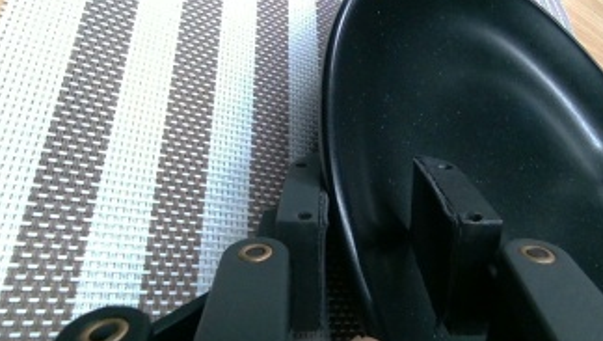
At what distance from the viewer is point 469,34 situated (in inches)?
7.11

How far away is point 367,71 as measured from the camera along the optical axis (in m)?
0.130

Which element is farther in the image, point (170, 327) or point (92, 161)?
point (92, 161)

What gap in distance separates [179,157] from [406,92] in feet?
0.295

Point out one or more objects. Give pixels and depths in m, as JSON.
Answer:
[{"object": "pan", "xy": [499, 103], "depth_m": 0.183}]

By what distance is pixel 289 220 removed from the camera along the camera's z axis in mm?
73

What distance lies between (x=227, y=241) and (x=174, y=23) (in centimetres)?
6.4

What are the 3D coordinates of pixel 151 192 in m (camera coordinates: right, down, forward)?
(-0.034, 0.005, 0.096)

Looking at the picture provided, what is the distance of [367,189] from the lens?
10.4 centimetres

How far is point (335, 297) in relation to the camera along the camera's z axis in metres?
0.094

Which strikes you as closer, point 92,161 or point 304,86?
point 92,161

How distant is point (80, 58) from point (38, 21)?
12 millimetres

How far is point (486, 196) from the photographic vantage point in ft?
0.512

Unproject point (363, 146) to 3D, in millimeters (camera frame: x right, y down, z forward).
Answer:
(18, -7, 115)

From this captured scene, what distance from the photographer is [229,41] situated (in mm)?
124

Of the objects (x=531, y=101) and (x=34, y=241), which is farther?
(x=531, y=101)

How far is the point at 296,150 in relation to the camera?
0.120m

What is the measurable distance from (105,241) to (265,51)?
0.073 m
